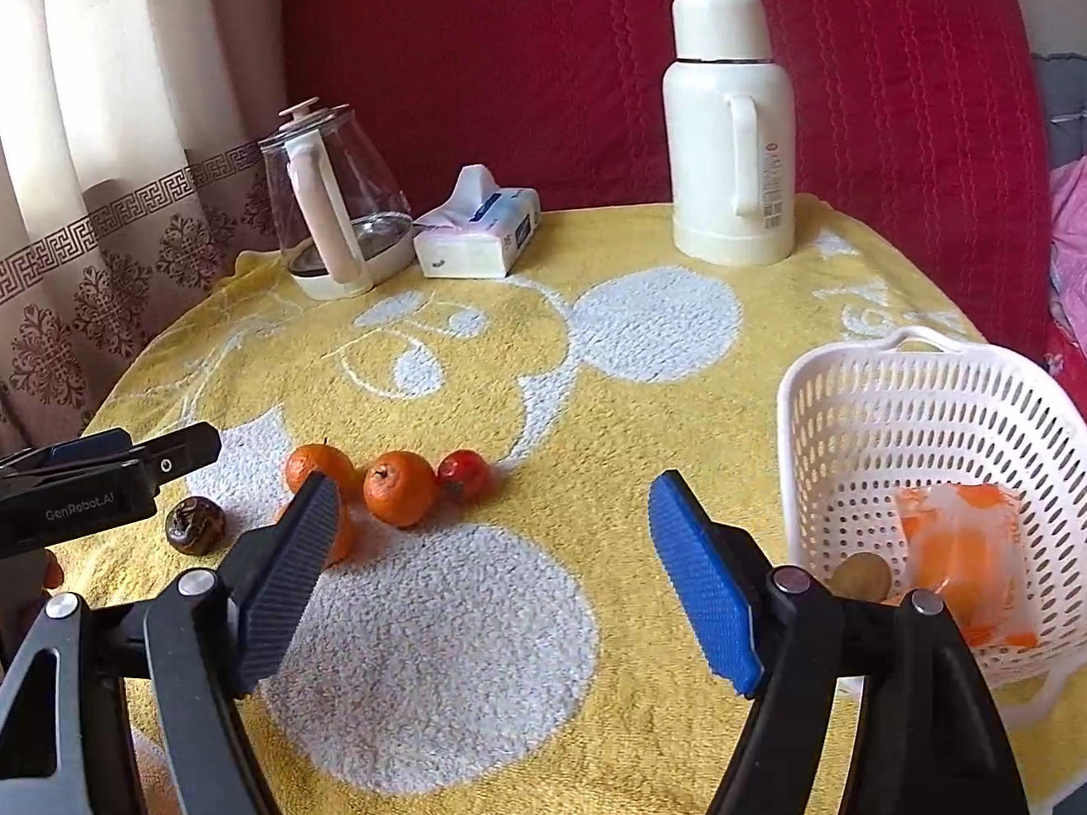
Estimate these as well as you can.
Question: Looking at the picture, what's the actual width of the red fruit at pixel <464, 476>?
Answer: ~2.6 centimeters

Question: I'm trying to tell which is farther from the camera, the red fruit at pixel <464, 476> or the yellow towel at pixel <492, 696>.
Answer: the red fruit

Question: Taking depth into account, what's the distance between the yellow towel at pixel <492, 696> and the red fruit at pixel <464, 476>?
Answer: ~11.2 centimeters

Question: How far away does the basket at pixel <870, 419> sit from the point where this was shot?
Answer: ~19.2 centimeters

